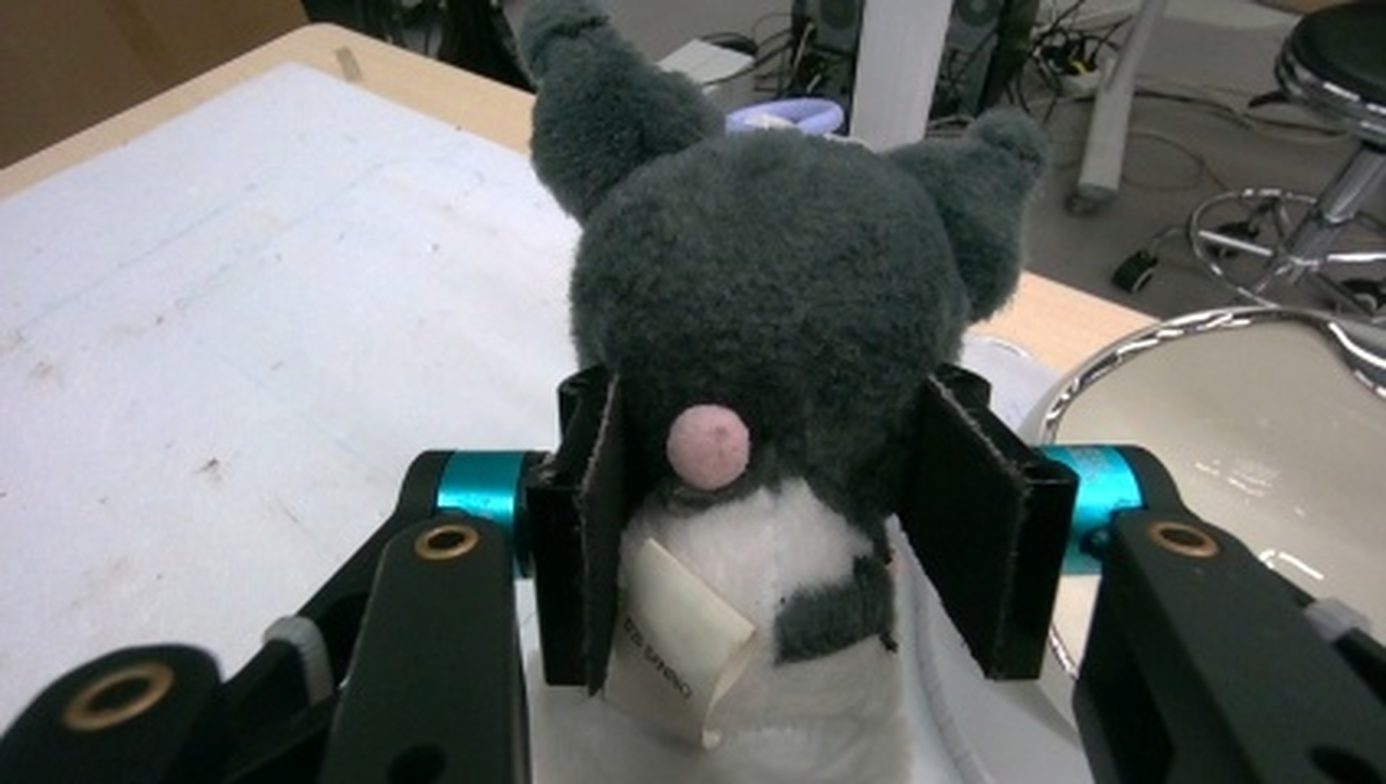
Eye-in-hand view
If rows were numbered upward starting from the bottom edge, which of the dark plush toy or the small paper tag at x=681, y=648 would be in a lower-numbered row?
The small paper tag.
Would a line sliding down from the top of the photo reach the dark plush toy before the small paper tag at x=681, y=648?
Yes.
